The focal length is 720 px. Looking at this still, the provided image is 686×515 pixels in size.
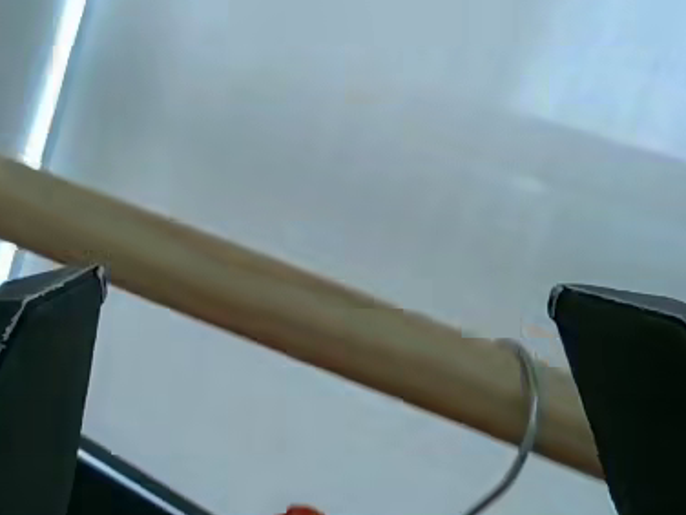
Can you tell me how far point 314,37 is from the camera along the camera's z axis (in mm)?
786

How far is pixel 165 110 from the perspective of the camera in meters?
0.85

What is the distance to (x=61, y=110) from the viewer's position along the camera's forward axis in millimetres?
893

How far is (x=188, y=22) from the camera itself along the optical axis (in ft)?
2.69

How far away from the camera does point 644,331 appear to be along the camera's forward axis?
8.6 centimetres

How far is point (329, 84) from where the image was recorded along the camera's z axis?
78.7cm
